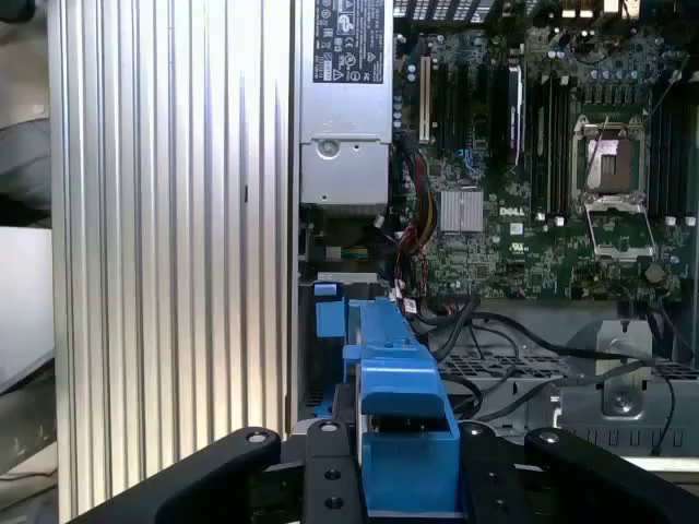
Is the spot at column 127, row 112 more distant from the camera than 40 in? no
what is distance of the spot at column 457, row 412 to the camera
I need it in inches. Depth: 15 in.
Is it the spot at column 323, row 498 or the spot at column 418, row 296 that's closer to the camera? Going with the spot at column 323, row 498.
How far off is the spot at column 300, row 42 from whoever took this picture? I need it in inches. I'd estimate 12 in.
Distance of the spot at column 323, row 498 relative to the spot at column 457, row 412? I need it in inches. Best guess: 13 in.
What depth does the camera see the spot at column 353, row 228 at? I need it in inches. The camera is 18 in from the spot at column 353, row 228.
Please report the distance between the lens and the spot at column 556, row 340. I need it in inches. It's 19 in away.
